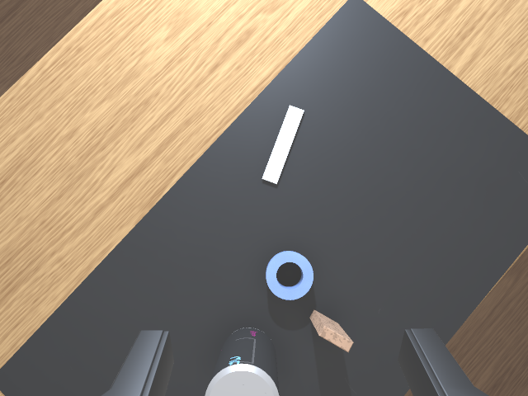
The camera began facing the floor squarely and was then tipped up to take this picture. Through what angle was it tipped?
6°

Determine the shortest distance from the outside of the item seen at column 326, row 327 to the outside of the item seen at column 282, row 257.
0.025 meters

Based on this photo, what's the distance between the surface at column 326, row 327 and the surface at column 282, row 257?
0.095 meters

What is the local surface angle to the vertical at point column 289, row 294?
89°

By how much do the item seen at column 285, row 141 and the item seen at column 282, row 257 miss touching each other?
0.086 meters

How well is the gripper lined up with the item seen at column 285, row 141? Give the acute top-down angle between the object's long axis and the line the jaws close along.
69°

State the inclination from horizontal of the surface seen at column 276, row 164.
0°

